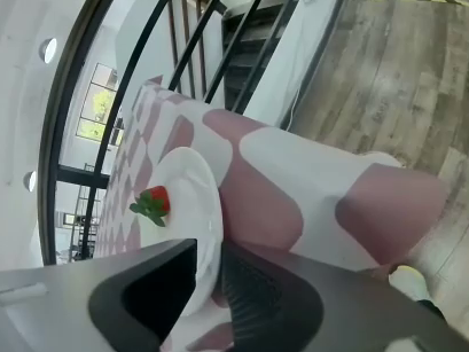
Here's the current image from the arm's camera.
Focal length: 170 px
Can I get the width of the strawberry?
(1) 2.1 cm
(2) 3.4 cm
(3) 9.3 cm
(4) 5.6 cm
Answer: (2) 3.4 cm
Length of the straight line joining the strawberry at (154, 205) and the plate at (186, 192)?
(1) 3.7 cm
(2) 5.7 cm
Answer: (1) 3.7 cm
